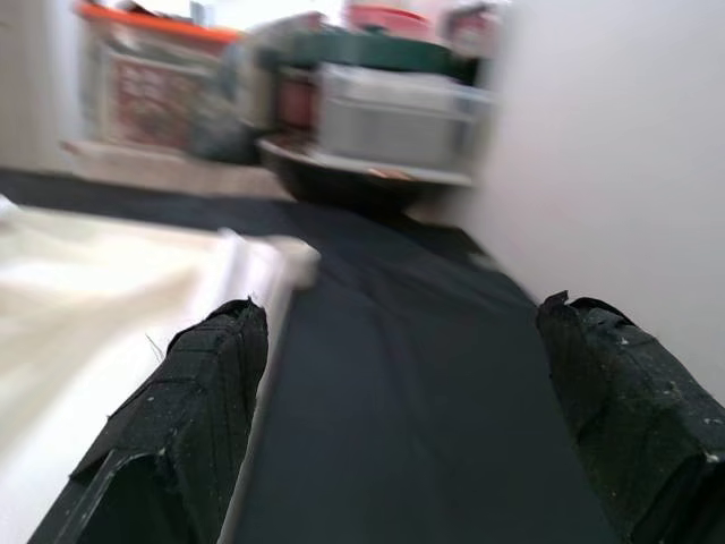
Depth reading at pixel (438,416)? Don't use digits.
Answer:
thirty-two centimetres
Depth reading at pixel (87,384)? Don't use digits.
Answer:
twenty-eight centimetres
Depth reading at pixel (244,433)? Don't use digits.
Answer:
nine centimetres
